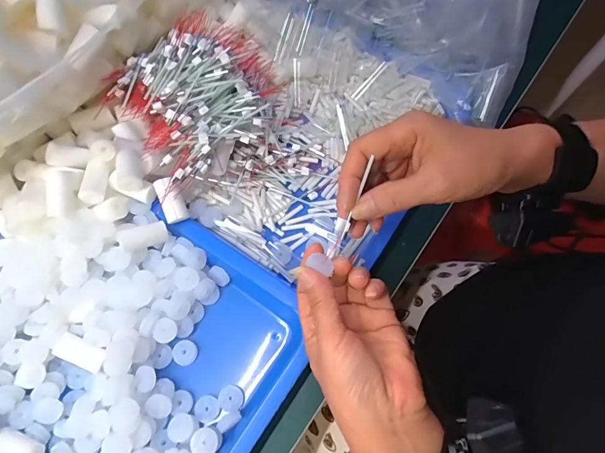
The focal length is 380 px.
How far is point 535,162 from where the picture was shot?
10.63 inches

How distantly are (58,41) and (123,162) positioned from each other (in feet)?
0.385

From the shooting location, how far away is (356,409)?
24.0 cm

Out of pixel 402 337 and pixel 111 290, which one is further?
pixel 111 290

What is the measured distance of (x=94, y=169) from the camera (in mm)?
338

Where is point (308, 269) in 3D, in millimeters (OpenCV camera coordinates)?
(4, 31, 274)

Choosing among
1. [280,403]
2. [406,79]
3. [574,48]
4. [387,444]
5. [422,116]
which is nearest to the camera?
[387,444]

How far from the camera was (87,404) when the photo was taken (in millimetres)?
316

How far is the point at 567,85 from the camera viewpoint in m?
0.923

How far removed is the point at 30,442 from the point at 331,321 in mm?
268

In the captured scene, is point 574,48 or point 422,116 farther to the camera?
point 574,48

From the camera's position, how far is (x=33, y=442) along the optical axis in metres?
0.310

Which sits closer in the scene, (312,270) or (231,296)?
(312,270)

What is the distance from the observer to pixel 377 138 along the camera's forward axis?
0.259 m

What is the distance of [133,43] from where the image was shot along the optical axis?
38.6cm

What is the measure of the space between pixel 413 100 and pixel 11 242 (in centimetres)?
41.4

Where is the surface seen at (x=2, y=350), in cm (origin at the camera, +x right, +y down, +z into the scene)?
(-25.2, 10.5, 32.2)

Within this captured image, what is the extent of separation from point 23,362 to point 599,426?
44.3 centimetres

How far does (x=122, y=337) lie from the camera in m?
0.319

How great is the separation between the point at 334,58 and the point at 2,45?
0.300 meters

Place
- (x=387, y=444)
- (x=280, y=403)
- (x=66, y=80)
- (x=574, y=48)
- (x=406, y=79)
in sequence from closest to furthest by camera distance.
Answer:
(x=387, y=444) < (x=280, y=403) < (x=66, y=80) < (x=406, y=79) < (x=574, y=48)

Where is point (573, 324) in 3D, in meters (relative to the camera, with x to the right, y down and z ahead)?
(0.218, 0.079, 0.308)

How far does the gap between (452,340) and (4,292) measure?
435mm
